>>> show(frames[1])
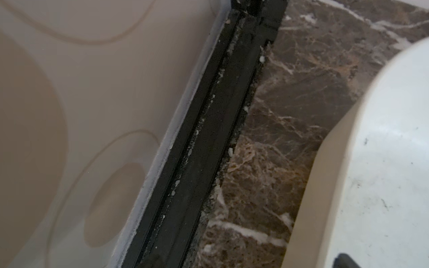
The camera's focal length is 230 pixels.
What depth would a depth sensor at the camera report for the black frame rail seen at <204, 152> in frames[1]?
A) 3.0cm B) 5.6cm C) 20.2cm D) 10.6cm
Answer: C)
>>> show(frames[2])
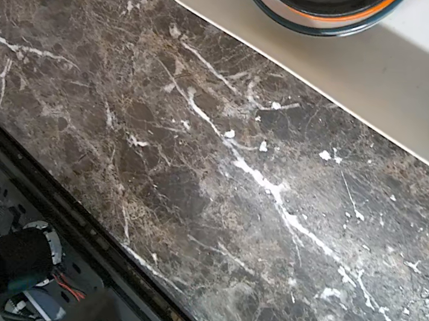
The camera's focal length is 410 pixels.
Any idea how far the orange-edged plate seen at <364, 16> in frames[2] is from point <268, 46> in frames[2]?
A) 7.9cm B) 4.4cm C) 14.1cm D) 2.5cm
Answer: A)
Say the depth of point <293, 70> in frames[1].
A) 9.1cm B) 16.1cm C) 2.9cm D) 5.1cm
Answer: B)
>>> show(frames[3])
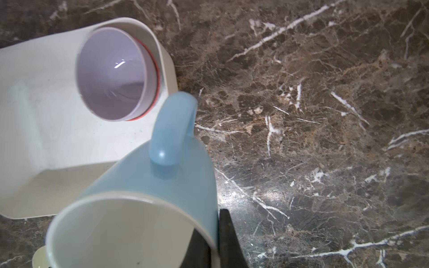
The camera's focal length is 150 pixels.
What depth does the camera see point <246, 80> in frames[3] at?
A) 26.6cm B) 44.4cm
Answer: A)
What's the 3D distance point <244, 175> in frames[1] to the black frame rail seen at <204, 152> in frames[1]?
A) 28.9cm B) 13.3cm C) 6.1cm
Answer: C)
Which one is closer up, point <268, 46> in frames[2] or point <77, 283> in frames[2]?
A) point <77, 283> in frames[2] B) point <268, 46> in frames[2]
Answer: B)
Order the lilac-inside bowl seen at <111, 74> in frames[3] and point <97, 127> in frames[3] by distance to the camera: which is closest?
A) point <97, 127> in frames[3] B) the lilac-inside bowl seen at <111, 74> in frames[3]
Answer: B)
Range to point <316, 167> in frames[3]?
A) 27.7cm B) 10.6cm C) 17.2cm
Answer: A)
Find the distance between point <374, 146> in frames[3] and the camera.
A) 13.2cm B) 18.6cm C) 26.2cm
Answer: C)
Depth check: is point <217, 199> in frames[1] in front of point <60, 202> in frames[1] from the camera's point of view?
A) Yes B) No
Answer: B)
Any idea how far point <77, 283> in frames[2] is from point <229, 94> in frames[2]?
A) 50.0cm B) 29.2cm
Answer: B)
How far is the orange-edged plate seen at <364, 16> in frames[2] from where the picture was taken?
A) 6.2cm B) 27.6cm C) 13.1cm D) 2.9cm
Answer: B)
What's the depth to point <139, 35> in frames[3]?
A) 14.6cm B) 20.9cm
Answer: B)
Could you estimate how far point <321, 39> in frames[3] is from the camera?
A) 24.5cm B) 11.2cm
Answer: A)
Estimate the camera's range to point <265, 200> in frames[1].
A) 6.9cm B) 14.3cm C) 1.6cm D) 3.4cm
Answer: B)
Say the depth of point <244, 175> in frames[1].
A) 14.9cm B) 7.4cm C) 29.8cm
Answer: A)
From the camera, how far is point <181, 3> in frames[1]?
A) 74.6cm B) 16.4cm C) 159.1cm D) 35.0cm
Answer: B)
